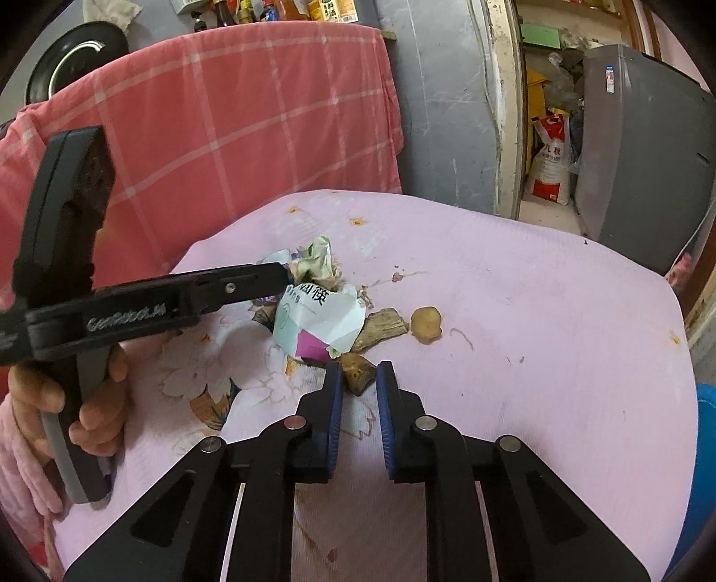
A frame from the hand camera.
* **distance from camera to the spot at column 344, row 90:** 13 in.
* **nearer the camera, the spot at column 418, row 183 or the spot at column 349, row 263:** The spot at column 349, row 263.
* **foreground pick, the spot at column 309, row 86 vs the spot at column 473, row 246:** The spot at column 473, row 246.
* **measured depth of the spot at column 247, row 161:** 11 in.
* **est. distance the spot at column 349, row 263 to the spot at column 498, row 446:** 6 in.
* **d(the spot at column 418, row 183, the spot at column 247, row 161):** 18 in.
